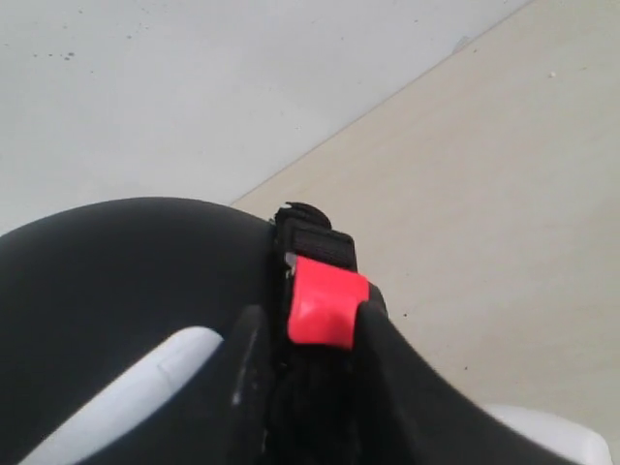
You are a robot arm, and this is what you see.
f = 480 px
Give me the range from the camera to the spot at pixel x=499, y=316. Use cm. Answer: 40.9
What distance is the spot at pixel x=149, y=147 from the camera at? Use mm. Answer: 660
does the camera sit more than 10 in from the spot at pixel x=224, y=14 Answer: yes
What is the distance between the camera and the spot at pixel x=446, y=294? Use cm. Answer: 45.5
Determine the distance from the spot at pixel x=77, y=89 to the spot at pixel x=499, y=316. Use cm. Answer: 50.6
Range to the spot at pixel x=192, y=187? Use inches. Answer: 29.9
